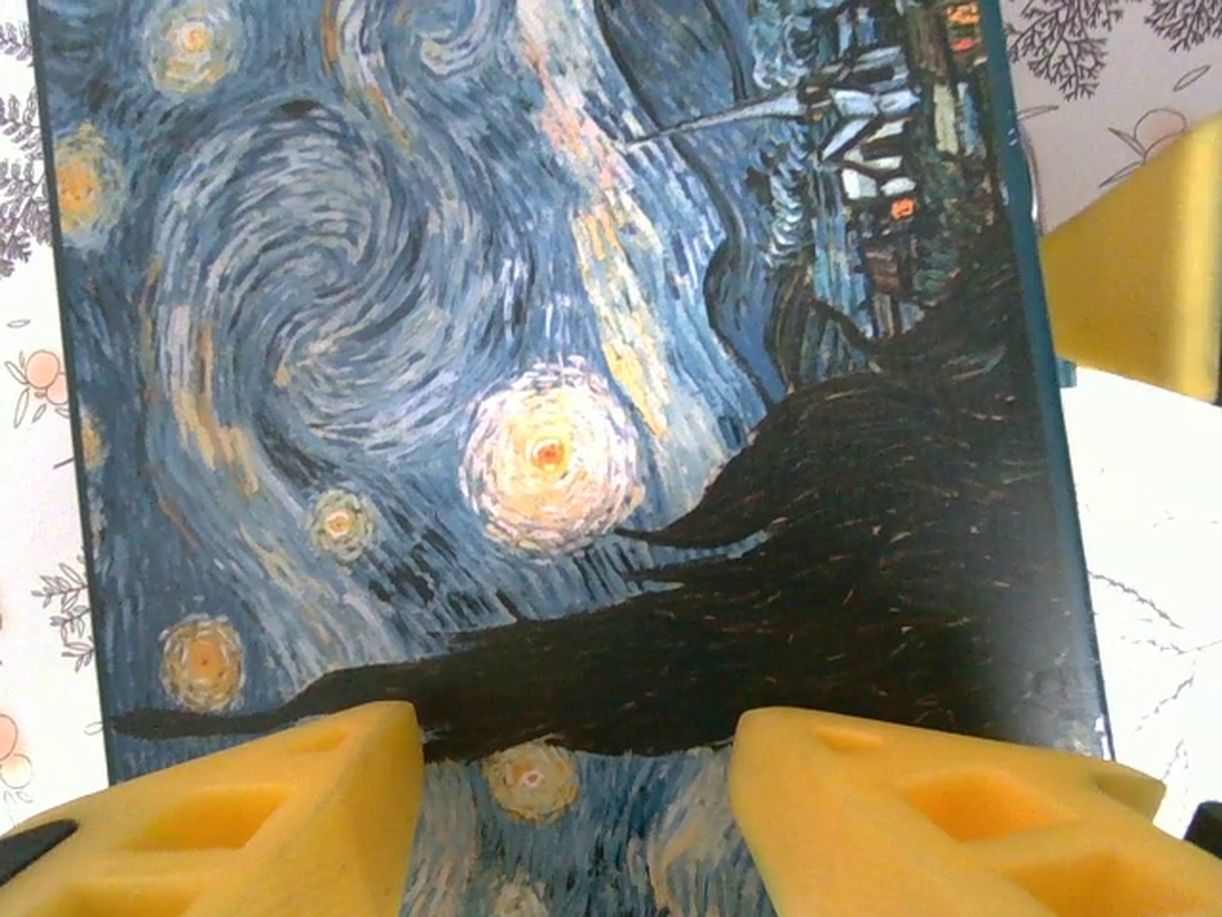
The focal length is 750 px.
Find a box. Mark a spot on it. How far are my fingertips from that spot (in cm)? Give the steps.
Where the fingertips would meet: at (631, 732), depth ≈ 9.4 cm
Box: at (554, 383), depth ≈ 9.3 cm
Forward = object depth − fingertip depth = 9.3 − 9.4 = -0.1 cm
Right of the fingertips ≈ -1.0 cm
Down from the fingertips ≈ -4.4 cm
Straight-line distance = √(forward² + right² + down²) = √((-0.1)² + (-1.0)² + (-4.4)²) = 4.5 cm
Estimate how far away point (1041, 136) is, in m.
0.155
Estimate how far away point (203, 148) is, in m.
0.100
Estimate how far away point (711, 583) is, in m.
0.089
